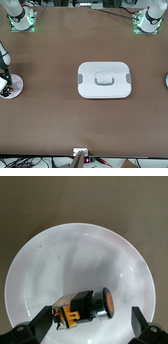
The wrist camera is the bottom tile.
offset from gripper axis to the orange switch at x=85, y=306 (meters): left by 0.01 and up by 0.01
